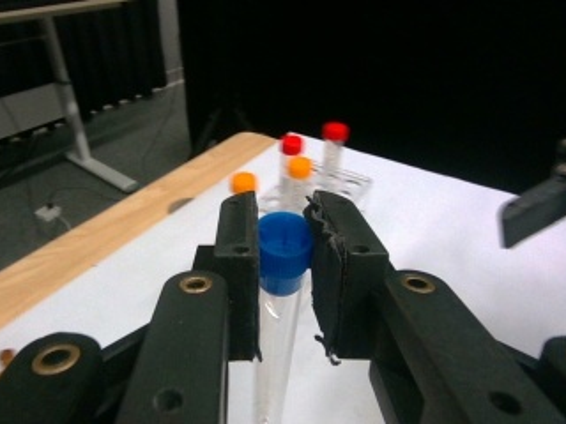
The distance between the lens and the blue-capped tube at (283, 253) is 3.4 in.
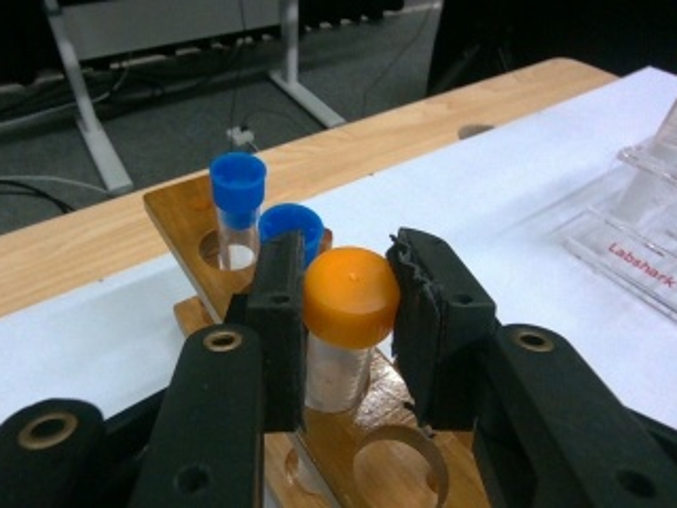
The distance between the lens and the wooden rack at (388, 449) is 4.6 in.
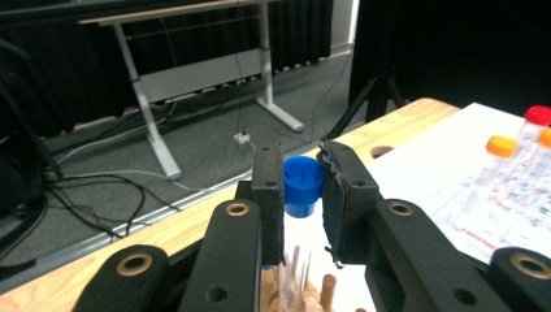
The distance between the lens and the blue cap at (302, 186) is 3.5 in.
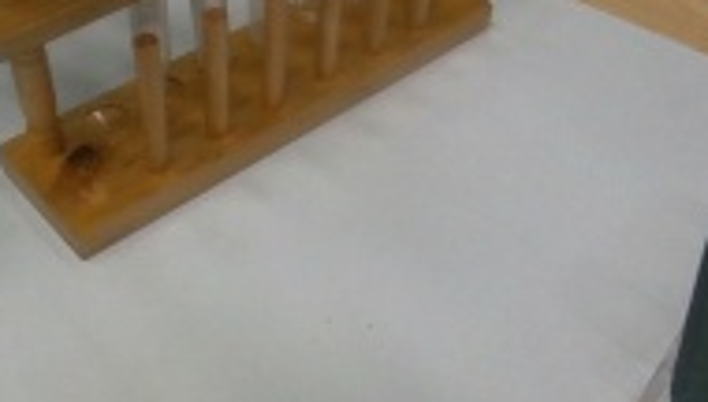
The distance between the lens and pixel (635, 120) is 15.0 in.
